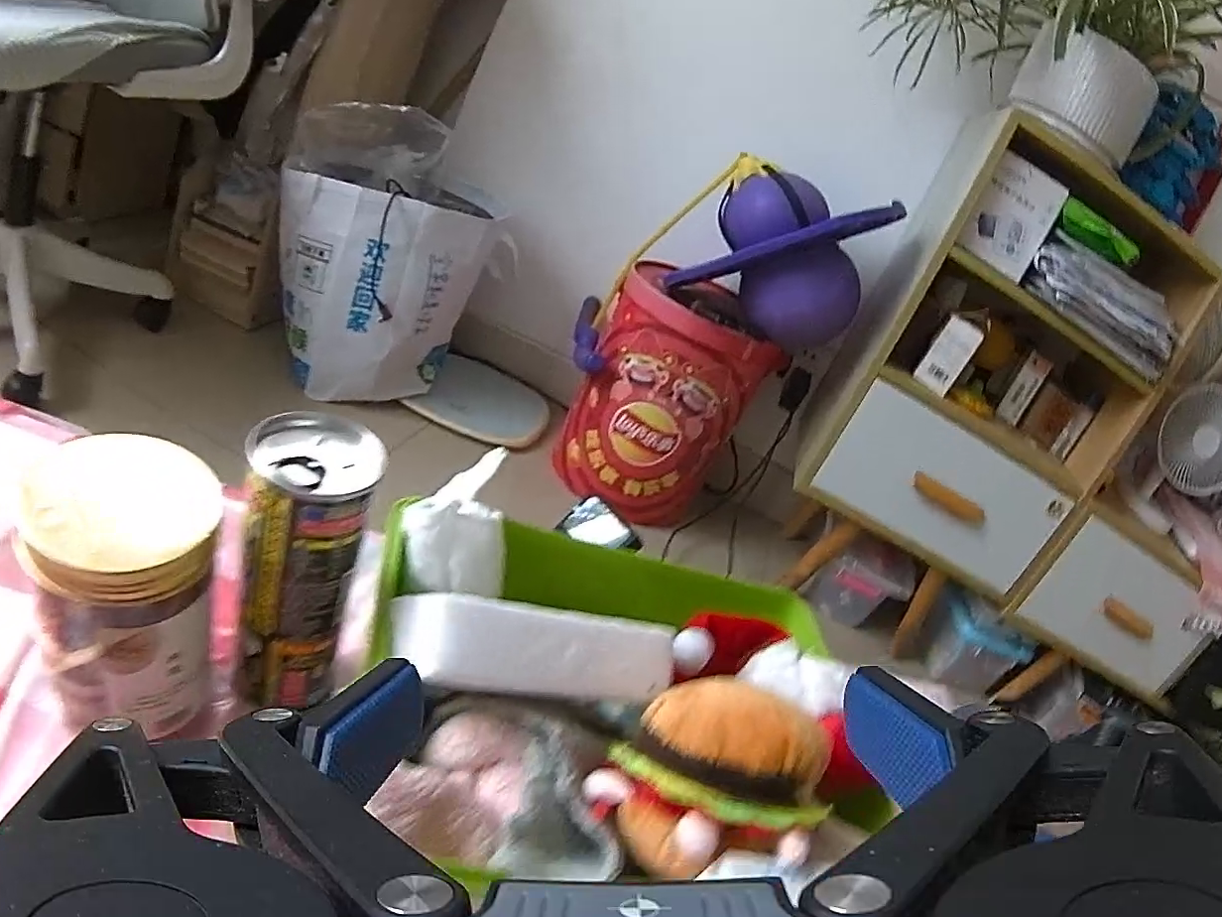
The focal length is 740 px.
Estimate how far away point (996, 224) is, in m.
0.835
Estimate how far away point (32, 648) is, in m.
0.251
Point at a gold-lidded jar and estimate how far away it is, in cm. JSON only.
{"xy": [119, 585], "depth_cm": 20.0}
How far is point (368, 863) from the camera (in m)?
0.065
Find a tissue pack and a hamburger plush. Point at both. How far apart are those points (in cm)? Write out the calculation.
Tissue pack: at (453, 535), depth ≈ 32.7 cm
Hamburger plush: at (724, 773), depth ≈ 23.2 cm
Gap in the image plane ≈ 13.4 cm
Depth gap = 32.7 - 23.2 = 9.5 cm
Total distance = √(gap in the image plane² + depth gap²) = √(13.4² + 9.5²) = 16.4 cm
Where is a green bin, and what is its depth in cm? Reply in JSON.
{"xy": [585, 575], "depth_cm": 40.6}
